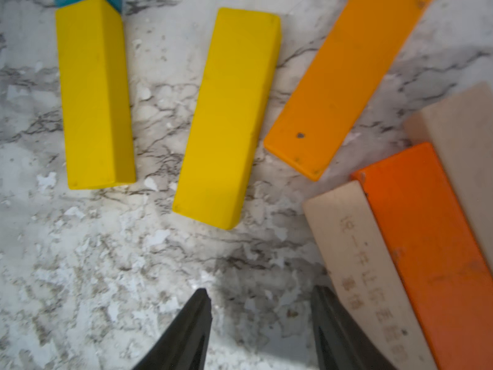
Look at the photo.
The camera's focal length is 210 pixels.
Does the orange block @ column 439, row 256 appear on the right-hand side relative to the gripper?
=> yes
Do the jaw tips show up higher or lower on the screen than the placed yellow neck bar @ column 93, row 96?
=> The jaw tips are lower in the 2D image.
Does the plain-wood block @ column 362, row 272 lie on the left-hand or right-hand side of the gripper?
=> Right!
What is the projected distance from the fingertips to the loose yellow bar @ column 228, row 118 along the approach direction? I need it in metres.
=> 0.036 m forward.
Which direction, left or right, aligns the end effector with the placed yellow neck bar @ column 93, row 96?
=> Left, judging by the image.
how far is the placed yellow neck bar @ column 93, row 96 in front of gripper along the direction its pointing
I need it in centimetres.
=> Roughly 5.0 cm ahead of the tips.
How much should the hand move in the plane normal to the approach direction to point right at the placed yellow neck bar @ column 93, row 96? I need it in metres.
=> You'd move 0.084 m left and 0.078 m up.
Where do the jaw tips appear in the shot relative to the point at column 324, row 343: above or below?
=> The jaw tips appear above the point at column 324, row 343 in the shot.
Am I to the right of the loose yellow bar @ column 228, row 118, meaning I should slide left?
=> yes
